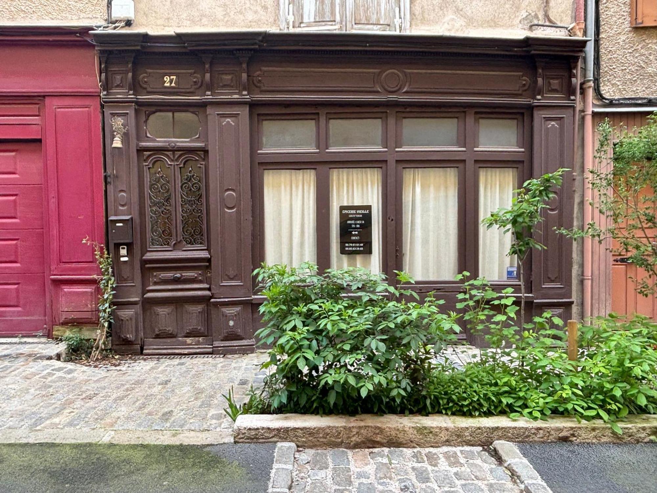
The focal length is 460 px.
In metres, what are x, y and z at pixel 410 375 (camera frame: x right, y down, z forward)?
(0.70, 1.10, 3.89)

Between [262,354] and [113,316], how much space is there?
2058mm

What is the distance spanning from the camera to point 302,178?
21.4 feet

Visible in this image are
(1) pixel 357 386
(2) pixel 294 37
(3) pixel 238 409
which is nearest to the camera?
(1) pixel 357 386

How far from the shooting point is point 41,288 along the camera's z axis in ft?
21.0

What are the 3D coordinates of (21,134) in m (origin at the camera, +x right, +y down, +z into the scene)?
(-4.20, -1.53, 6.23)

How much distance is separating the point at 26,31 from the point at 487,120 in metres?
6.39

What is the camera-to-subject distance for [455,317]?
3.90 metres

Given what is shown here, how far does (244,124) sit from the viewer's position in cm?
620

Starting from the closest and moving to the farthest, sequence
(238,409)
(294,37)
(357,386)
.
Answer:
(357,386), (238,409), (294,37)

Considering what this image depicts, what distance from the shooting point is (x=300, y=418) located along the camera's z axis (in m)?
3.72

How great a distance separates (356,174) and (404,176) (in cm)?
70

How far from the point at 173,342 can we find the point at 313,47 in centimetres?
443

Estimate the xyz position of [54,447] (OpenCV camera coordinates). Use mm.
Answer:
(-2193, 1607, 3646)

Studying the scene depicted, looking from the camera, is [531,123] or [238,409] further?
[531,123]

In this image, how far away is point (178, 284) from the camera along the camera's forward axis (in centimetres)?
629

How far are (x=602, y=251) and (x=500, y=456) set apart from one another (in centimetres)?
443

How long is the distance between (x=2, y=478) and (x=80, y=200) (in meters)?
3.88

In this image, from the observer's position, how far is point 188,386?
4.96m

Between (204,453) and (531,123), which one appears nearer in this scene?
(204,453)

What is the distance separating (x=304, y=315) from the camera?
150 inches

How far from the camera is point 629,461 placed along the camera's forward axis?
3389mm
